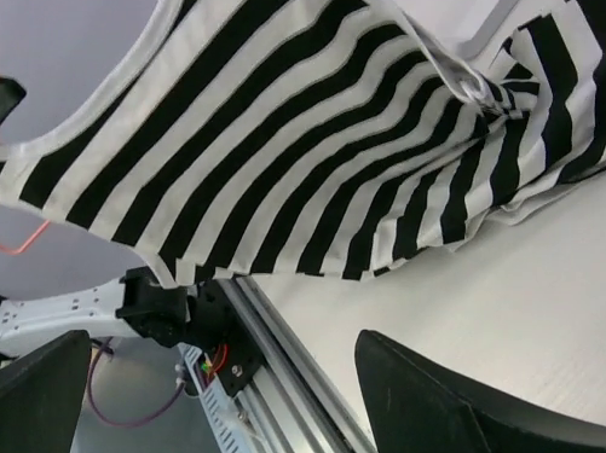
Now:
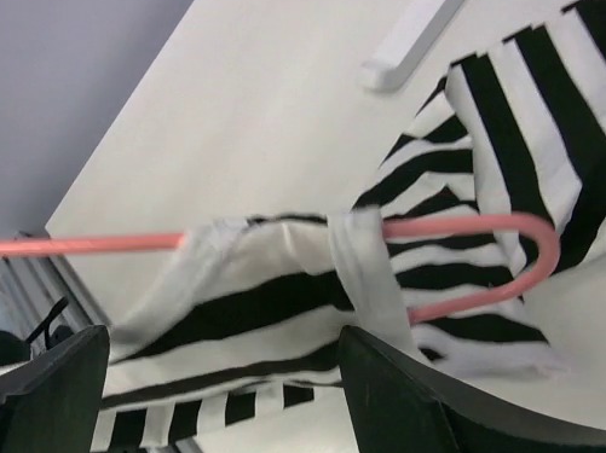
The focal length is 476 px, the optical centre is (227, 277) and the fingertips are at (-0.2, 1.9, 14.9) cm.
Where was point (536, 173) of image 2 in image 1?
[573, 88]
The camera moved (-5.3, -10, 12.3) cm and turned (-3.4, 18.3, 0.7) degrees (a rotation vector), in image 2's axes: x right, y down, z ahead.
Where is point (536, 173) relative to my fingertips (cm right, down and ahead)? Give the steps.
Match in image 1: (573, 88)
Lens distortion: small
Corrected for the turn = (573, 88) rotated by (3.4, -18.3, -0.7) degrees = (382, 83)
Parallax in x = 382 − 536 = -154 px
Pixels from centre = 382 − 227 = 155 px
Depth = (focal length × move right − pixels from centre × move ahead) ÷ parallax = (476 × (-5.3) − 155 × 12.3) ÷ (-154) = (-2522.8 − 1906.5) ÷ (-154) = -4429.3 ÷ (-154) = 28.8 cm
Right of the camera ≈ 19.0 cm
Down from the camera ≈ -6.4 cm
Offset = (right, down, depth) − fingertips = (19.0, -6.4, 28.8) − (-0.2, 1.9, 14.9) = (19.2, -8.3, 13.9) cm
Between the fingers? no
